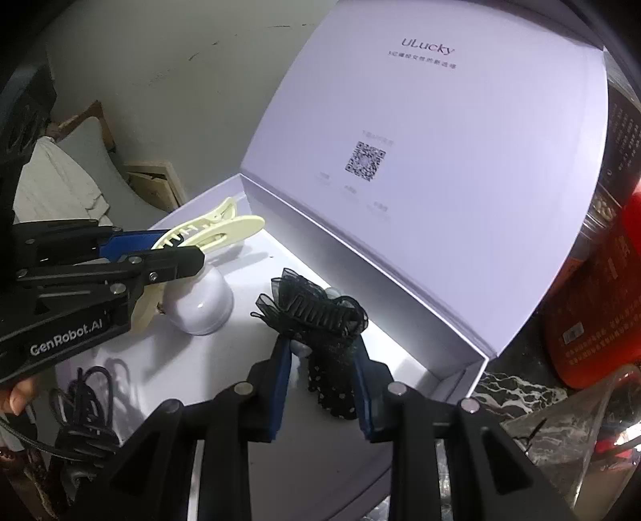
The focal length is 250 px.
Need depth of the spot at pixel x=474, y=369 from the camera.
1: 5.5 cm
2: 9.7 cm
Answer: 2: 9.7 cm
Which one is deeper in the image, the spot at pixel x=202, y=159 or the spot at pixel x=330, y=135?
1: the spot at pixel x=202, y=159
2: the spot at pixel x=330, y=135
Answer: 1: the spot at pixel x=202, y=159
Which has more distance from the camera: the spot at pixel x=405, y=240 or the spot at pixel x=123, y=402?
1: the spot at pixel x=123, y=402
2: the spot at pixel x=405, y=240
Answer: 1: the spot at pixel x=123, y=402
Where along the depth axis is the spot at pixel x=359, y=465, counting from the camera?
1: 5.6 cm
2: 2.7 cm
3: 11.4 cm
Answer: 3: 11.4 cm
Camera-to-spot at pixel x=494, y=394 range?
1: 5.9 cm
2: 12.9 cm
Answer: 2: 12.9 cm
